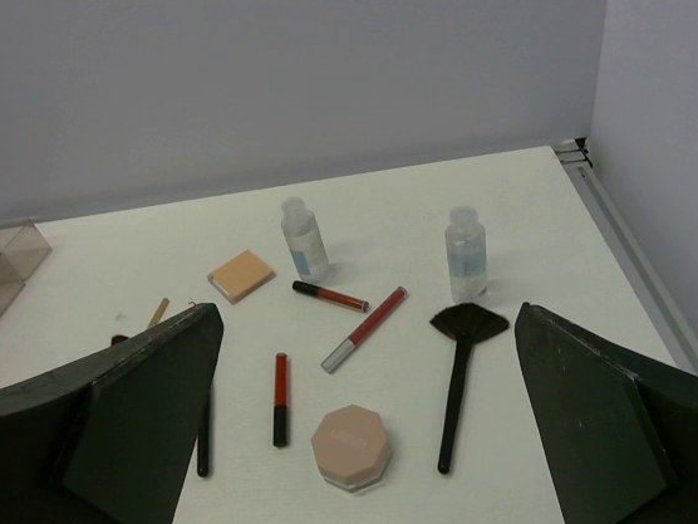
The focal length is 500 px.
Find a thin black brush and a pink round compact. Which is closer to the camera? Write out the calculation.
Thin black brush: at (465, 322), depth ≈ 52.0 cm
Pink round compact: at (350, 440), depth ≈ 41.8 cm
Comparison: 41.8 < 52.0
Closer: pink round compact
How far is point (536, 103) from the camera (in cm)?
74.8
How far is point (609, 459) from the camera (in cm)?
9.1
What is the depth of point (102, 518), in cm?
8.5
